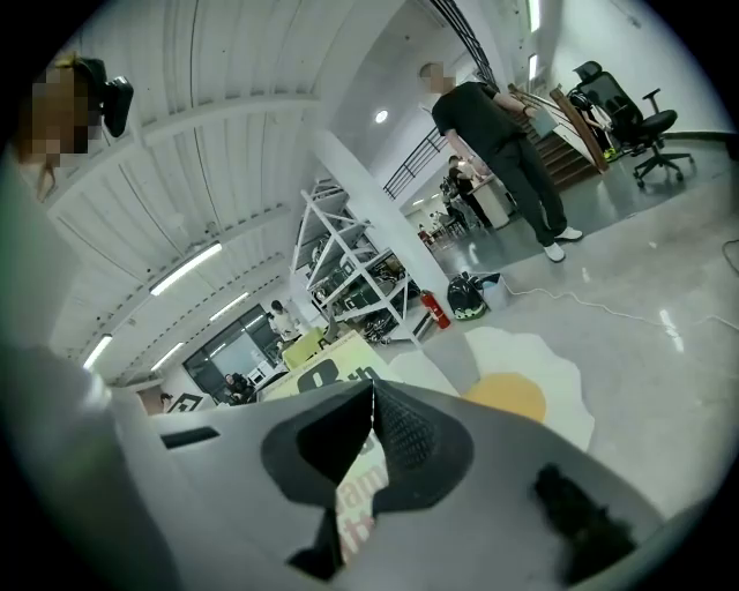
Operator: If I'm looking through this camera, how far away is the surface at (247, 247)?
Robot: 322.5 cm
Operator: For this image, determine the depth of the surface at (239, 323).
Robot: 486.8 cm
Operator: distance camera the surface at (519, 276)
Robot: 126.9 cm
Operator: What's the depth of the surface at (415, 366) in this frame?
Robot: 82.3 cm
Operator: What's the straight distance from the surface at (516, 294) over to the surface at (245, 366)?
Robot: 676.9 cm
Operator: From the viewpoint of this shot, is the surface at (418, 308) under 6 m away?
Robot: yes
